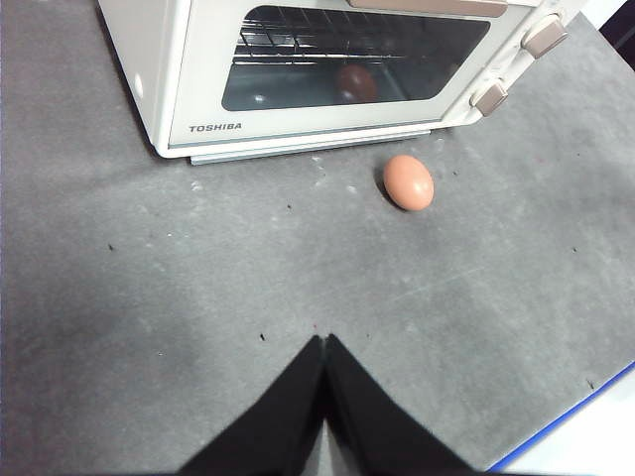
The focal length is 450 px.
Measured point to point, the toaster oven located at x=232, y=78 and the egg located at x=409, y=183 are 20 centimeters apart.
From the image, the width of the egg located at x=409, y=183 is estimated at 5 centimeters.
The distance from the camera to the egg located at x=409, y=183 is 43 centimeters.
